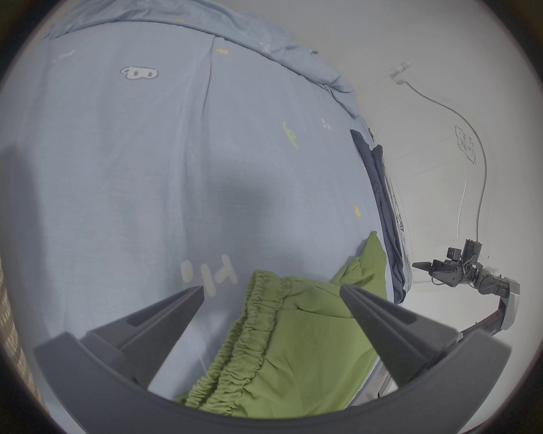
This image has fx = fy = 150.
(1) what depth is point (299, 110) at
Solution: About 27.4 cm.
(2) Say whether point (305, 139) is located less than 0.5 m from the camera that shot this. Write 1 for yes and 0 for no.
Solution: 1
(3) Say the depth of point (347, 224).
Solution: I'd say 26.3 cm.
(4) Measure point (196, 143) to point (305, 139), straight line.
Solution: Estimated: 19.4 cm.
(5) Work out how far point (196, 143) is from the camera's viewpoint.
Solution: Approximately 12.6 cm.
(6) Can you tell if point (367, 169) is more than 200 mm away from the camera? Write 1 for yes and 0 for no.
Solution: 1
